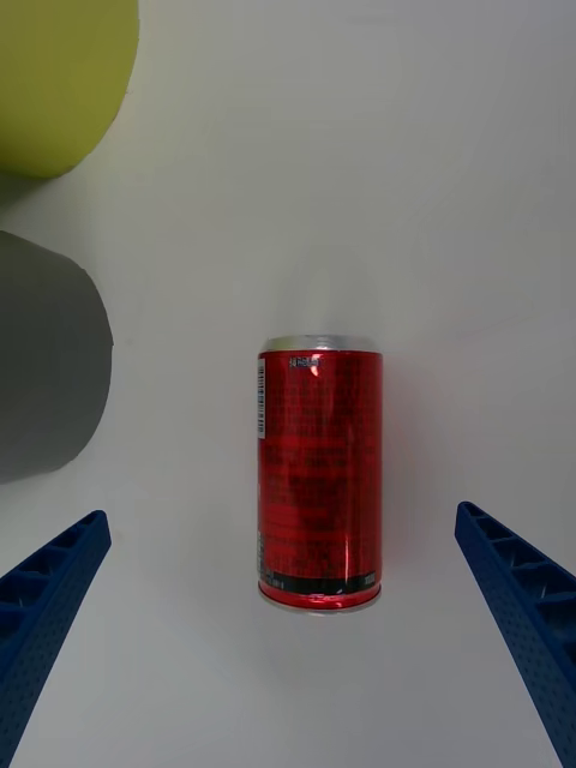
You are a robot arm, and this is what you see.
- Width of the can greater than 20 millimetres?
- Yes.
- The can length? I need it in millimeters.
- Around 101 millimetres.
- What's the camera's distance to the can? I need it in millimeters.
- Around 174 millimetres.
